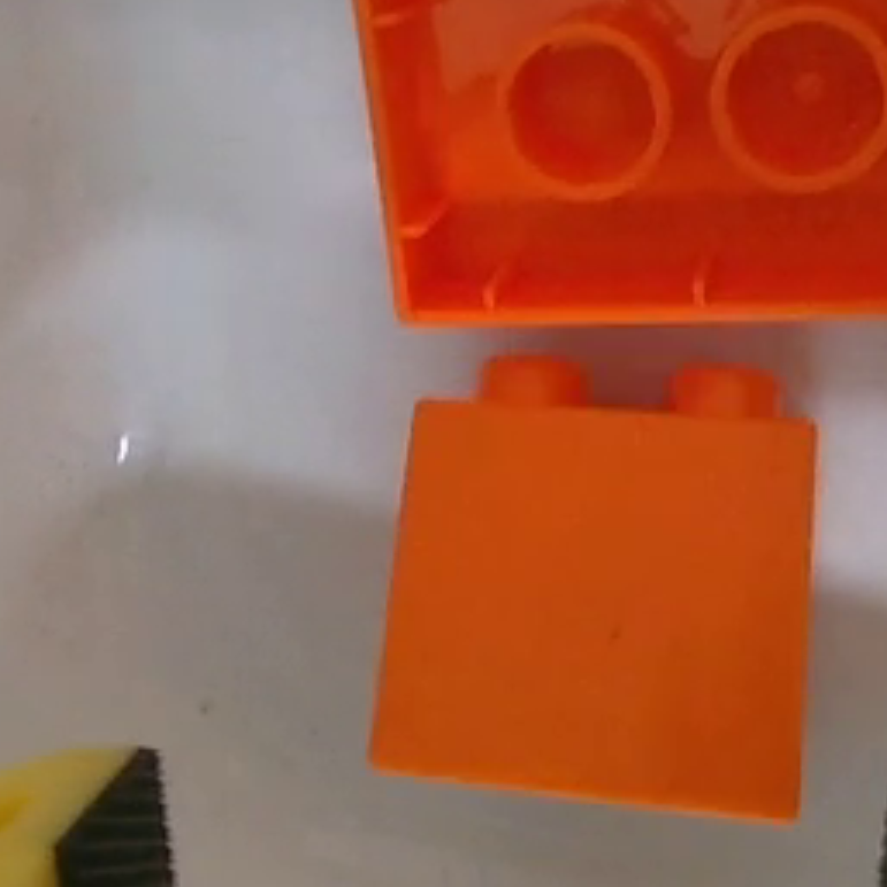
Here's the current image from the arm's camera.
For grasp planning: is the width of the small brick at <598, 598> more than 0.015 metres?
yes
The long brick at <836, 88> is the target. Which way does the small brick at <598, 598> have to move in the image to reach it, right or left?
right
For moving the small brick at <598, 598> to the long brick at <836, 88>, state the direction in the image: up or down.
up
